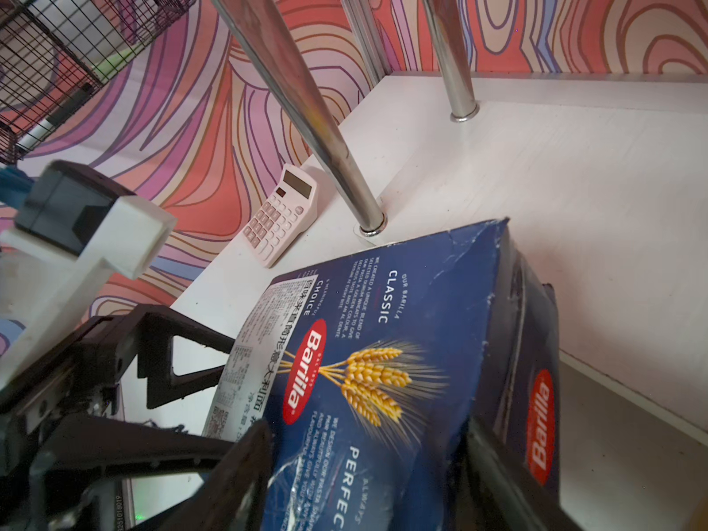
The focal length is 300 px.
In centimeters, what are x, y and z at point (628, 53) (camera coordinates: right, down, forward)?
(32.7, -23.6, 34.3)

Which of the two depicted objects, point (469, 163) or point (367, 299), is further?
point (469, 163)

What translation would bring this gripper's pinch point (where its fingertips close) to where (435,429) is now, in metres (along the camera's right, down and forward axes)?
(0.026, 0.001, 0.005)

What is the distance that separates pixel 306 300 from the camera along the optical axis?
0.629ft

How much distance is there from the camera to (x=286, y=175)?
500 mm

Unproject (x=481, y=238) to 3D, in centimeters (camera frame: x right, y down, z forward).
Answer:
(5.6, -1.1, 12.8)

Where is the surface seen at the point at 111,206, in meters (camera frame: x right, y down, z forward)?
(-0.103, -0.024, 0.130)

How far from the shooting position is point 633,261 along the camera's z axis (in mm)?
177

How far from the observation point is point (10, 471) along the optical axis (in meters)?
0.108

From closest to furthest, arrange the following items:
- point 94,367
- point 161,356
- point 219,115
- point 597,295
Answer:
point 94,367, point 597,295, point 161,356, point 219,115

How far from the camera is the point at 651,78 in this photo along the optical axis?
334 millimetres

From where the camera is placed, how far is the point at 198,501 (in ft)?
0.211

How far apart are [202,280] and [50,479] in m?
0.458

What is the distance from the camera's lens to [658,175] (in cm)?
19.6

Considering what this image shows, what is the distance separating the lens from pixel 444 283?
0.422 feet

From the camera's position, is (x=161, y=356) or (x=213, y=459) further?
(x=161, y=356)

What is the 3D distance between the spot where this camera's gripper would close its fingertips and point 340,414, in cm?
3.6

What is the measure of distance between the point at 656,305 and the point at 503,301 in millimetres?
120

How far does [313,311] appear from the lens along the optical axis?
0.586ft

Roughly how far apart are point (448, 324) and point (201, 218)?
56.6 centimetres

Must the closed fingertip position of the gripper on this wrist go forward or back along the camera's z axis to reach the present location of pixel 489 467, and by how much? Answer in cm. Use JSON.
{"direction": "back", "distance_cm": 2.0}

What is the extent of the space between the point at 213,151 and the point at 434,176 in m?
0.423

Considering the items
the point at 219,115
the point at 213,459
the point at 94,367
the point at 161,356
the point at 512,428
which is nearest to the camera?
the point at 512,428

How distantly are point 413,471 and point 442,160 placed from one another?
0.273 m

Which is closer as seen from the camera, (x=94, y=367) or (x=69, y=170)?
(x=69, y=170)

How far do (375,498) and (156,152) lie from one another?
1.855ft

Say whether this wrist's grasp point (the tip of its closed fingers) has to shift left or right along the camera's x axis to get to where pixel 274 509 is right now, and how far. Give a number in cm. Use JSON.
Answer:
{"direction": "left", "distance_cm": 3.4}
